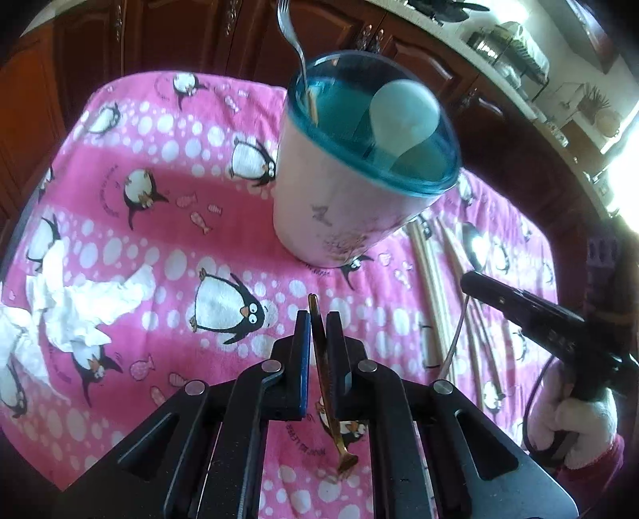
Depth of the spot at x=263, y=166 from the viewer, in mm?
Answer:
228 mm
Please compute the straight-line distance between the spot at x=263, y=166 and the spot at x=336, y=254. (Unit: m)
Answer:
0.120 m
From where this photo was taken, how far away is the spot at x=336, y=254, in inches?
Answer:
7.1 in
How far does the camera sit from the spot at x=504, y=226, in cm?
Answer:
31.7 cm
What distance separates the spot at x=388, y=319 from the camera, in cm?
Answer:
20.1 cm
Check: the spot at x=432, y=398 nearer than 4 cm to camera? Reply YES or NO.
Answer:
NO
